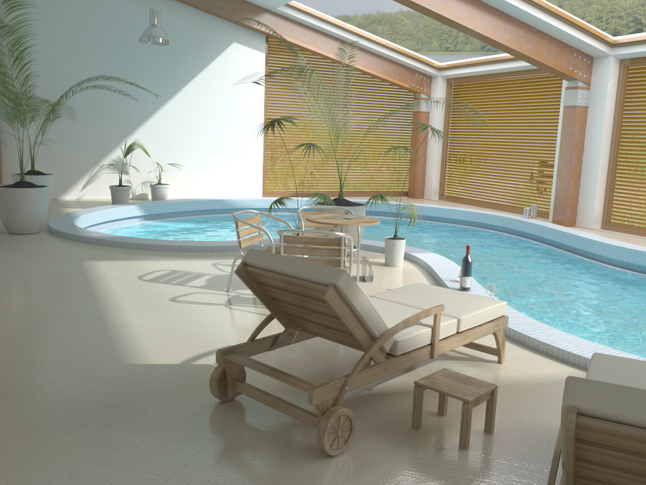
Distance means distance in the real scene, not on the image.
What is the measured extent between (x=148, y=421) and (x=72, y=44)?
1114cm

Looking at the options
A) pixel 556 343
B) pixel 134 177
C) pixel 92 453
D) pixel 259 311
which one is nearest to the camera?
pixel 92 453

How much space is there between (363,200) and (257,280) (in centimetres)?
1100

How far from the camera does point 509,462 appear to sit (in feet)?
9.62

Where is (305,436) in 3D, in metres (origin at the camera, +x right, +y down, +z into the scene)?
(-0.09, 0.96, 3.11)

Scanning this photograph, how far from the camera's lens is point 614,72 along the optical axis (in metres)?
11.0

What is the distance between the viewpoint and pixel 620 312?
6684 mm

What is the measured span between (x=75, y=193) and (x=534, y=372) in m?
11.0

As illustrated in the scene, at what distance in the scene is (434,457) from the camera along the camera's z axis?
295 cm

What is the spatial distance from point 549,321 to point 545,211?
728cm

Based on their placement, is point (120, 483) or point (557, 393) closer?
point (120, 483)

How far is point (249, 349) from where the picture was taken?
345 cm

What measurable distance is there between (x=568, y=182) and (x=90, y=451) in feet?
34.2

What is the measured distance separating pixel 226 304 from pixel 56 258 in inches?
108

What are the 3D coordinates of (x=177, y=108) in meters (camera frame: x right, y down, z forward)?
(-3.14, -2.87, 13.43)

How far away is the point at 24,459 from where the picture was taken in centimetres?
278

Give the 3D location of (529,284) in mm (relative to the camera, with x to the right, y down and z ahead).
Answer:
(2595, 527, 7863)

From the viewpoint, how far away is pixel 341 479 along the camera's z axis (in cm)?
273

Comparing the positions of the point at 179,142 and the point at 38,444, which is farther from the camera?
the point at 179,142

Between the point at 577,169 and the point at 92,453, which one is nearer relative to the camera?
the point at 92,453

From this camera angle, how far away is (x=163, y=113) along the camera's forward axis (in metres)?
13.3

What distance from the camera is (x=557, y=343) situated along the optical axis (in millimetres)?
4462

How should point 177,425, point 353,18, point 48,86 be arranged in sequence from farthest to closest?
1. point 353,18
2. point 48,86
3. point 177,425
